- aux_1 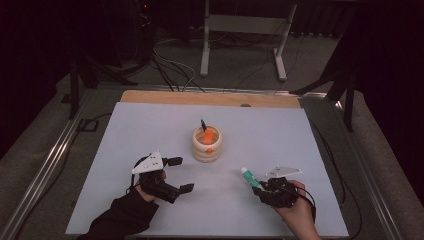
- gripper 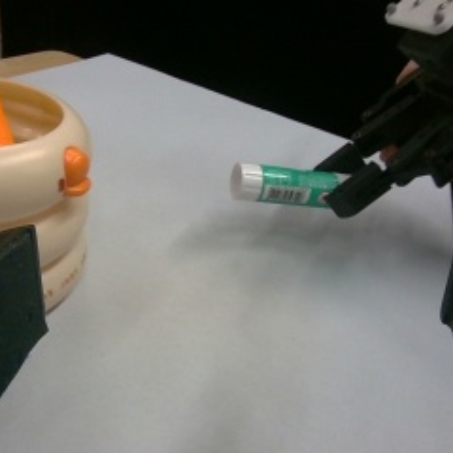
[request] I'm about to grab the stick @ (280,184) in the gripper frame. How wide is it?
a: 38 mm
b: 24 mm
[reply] b
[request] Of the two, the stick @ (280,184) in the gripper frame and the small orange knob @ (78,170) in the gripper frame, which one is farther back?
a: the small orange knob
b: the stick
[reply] b
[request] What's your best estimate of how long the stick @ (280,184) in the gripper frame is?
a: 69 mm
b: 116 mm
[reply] a
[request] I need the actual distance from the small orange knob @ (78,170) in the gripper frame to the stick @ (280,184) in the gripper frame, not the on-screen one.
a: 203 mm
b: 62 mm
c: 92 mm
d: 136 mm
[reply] d
